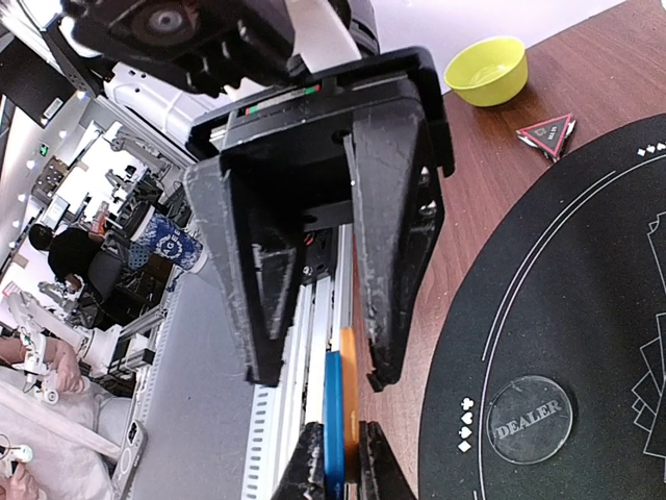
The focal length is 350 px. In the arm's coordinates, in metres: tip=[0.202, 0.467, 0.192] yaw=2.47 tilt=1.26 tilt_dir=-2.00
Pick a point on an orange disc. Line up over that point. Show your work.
Orange disc: at (348, 339)
Going straight down, the gripper lands at: (499, 466)
Error right in the image ≈ 0.011 m, ignoring height (the point only appears left of the landing spot because of the viewpoint)
Error up in the image ≈ 0.025 m
Image right, in the arm's axes = (cos(yaw), sin(yaw)) = (cos(2.47), sin(2.47)) = (-0.783, 0.622)
Image up, in the arm's axes = (-sin(yaw), cos(yaw)) = (-0.622, -0.783)
Move = error right * image right + error up * image up = 0.011 * (-0.783, 0.622) + 0.025 * (-0.622, -0.783) = (-0.024, -0.013) m
Target = tip + move = (0.202, 0.467) + (-0.024, -0.013) = (0.178, 0.454) m
Length of the move = sqrt((-0.024)^2 + (-0.013)^2) = 0.027 m
Lined up before the move (within 0.02 m)? 0.027 >= 0.02, so no
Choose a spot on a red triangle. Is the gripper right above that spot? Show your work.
Red triangle: at (528, 130)
Going straight down, the gripper lands at: (499, 466)
Error right in the image ≈ 0.133 m
Error up in the image ≈ 0.286 m
Image right, in the arm's axes = (cos(yaw), sin(yaw)) = (cos(2.47), sin(2.47)) = (-0.783, 0.622)
Image up, in the arm's axes = (-sin(yaw), cos(yaw)) = (-0.622, -0.783)
Move = error right * image right + error up * image up = 0.133 * (-0.783, 0.622) + 0.286 * (-0.622, -0.783) = (-0.282, -0.141) m
Target = tip + move = (0.202, 0.467) + (-0.282, -0.141) = (-0.080, 0.326) m
Length of the move = sqrt((-0.282)^2 + (-0.141)^2) = 0.315 m
Lined up (within 0.02 m)? 0.315 >= 0.02, so no
